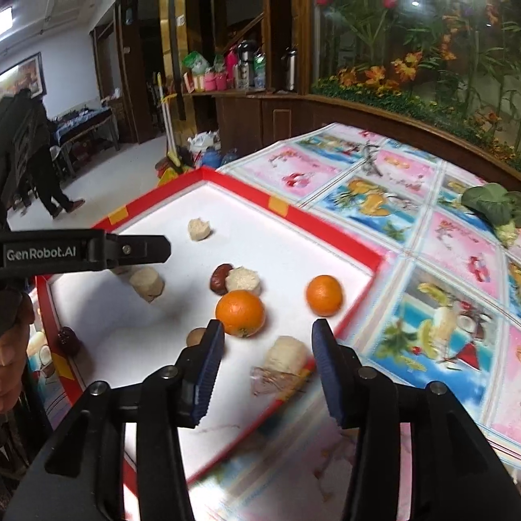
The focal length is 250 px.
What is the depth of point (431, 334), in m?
0.17
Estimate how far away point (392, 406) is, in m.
0.06
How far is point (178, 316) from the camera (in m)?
0.18
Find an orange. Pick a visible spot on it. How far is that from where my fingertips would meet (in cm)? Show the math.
Where the fingertips would meet: at (268, 332), depth ≈ 12.9 cm
Orange: at (239, 310), depth ≈ 15.3 cm
Ahead = object depth - fingertip depth = 15.3 - 12.9 = 2.4 cm
Right of the fingertips ≈ -1.8 cm
Down from the fingertips ≈ -0.8 cm
Total distance = sqrt(ahead^2 + right^2 + down^2) = sqrt(2.4^2 + (-1.8)^2 + (-0.8)^2) = 3.1 cm
